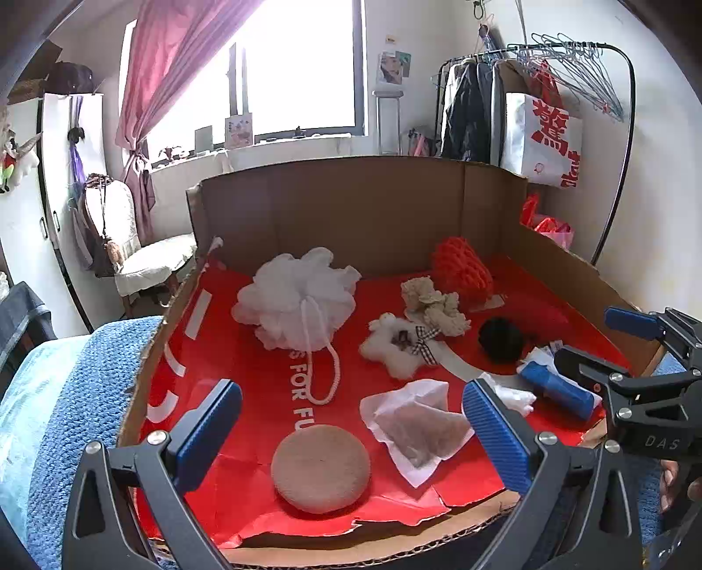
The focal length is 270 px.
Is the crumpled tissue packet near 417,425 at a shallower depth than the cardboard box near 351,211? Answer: Yes.
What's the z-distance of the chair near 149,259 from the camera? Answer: 1.185 m.
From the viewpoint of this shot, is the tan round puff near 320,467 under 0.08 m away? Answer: No.
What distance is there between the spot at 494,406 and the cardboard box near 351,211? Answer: 0.227 m.
